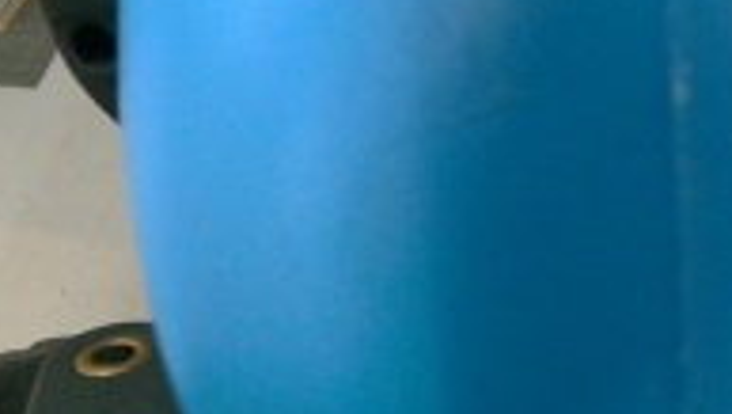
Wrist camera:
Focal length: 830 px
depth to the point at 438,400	5.8 centimetres
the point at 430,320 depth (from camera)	5.7 centimetres
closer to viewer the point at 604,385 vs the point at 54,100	The point at 604,385
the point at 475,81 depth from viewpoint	5.2 centimetres
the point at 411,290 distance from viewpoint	5.6 centimetres
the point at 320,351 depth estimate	6.1 centimetres
